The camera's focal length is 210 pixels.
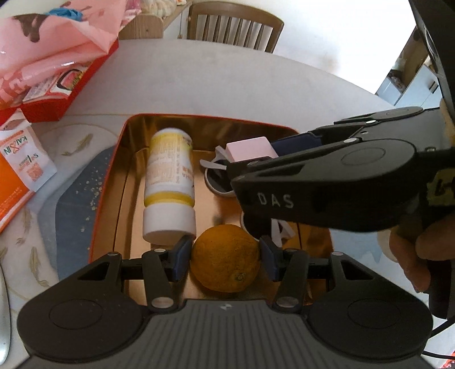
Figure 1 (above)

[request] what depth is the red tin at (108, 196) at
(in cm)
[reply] Roughly 15.4 cm.
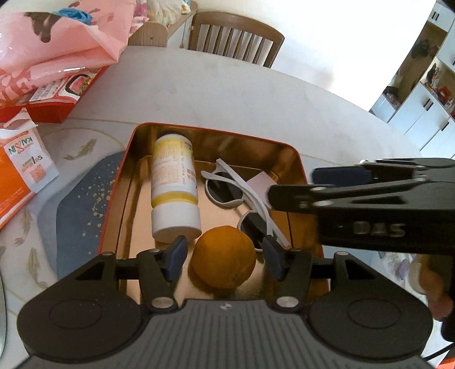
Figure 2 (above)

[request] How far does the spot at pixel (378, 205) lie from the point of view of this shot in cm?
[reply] Close to 7.3 cm.
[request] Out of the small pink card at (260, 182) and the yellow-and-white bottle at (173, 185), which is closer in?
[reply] The yellow-and-white bottle sits closer.
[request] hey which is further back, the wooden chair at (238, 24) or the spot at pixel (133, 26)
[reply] The wooden chair at (238, 24) is more distant.
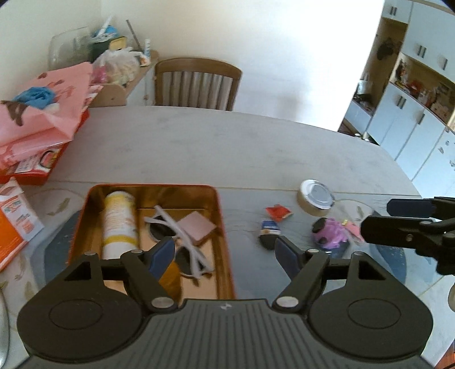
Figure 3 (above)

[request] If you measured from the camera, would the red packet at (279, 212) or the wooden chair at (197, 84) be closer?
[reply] Pretty sure it's the red packet.
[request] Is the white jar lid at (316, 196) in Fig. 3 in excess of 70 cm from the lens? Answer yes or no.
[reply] no
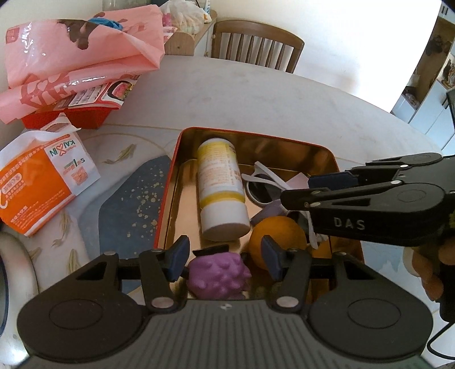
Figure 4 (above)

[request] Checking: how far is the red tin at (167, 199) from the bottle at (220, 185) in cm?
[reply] 5.1 cm
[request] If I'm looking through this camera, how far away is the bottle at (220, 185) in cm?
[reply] The camera is 20.0 cm from the bottle at (220, 185).
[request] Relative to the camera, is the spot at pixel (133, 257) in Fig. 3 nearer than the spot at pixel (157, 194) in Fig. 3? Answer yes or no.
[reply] yes
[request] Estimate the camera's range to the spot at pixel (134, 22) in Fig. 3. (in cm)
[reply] 77.8 cm or so.
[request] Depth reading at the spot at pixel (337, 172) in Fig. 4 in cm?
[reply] About 18.3 cm from the camera.
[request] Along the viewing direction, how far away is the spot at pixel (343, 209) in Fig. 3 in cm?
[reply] About 40.0 cm.
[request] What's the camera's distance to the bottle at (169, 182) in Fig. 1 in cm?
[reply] Roughly 17.1 cm from the viewpoint.
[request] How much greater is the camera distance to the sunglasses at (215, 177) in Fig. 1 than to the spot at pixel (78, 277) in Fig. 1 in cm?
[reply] Roughly 16.3 cm farther from the camera.
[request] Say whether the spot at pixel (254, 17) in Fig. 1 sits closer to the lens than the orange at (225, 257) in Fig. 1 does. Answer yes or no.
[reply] no
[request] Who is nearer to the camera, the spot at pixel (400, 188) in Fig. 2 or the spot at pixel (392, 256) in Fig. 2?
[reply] The spot at pixel (400, 188) in Fig. 2.
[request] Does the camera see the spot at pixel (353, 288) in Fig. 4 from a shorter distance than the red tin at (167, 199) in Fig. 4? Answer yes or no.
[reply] yes
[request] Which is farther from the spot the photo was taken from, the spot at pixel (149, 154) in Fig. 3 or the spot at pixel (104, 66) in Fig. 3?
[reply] The spot at pixel (104, 66) in Fig. 3, by depth.
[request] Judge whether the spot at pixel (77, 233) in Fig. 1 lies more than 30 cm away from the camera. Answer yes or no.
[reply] no
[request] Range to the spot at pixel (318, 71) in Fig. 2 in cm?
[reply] 105.4 cm from the camera.
